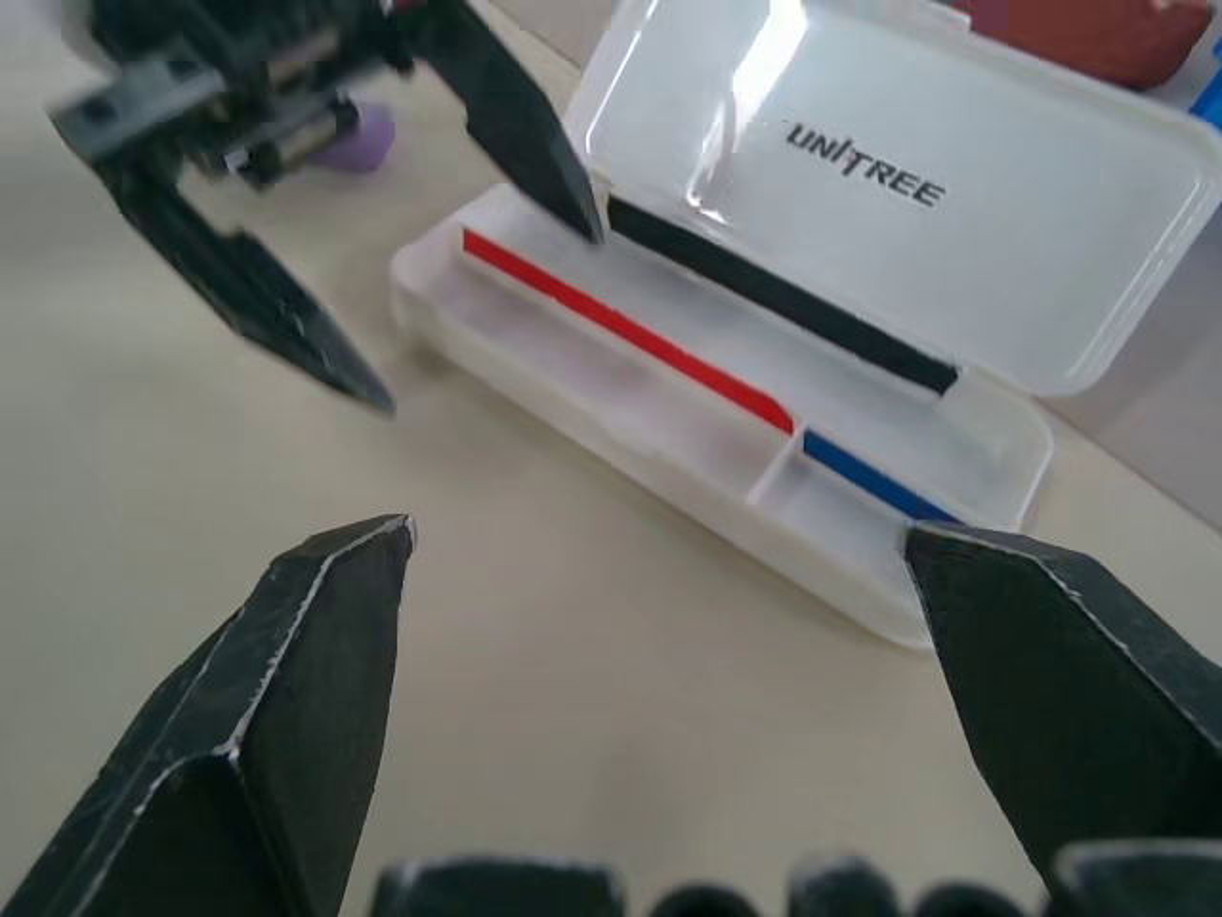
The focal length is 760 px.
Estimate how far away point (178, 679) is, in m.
0.062
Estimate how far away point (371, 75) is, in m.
0.191
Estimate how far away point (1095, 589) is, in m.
0.070
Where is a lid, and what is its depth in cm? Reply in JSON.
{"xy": [902, 186], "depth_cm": 23.8}
